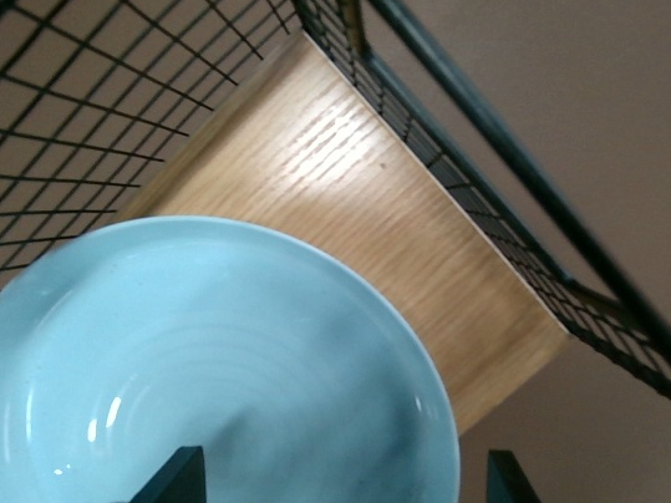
The plate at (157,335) lies roughly 0.08 meters from the fingertips.
